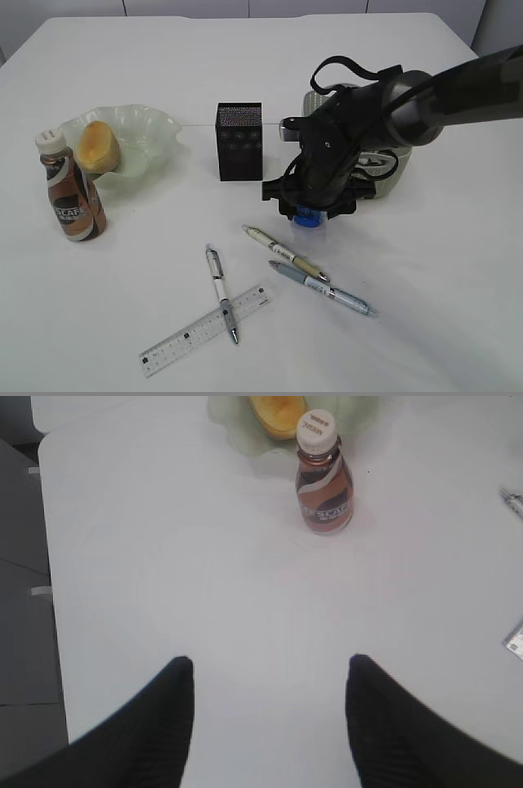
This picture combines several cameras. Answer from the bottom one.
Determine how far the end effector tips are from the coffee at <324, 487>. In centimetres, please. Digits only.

28

